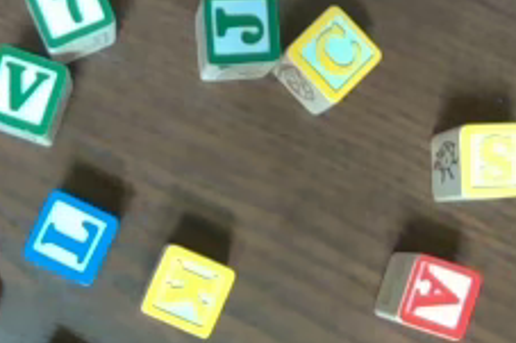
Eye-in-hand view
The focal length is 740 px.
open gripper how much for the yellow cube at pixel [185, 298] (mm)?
30 millimeters
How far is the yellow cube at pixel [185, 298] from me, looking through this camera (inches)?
11.8 inches
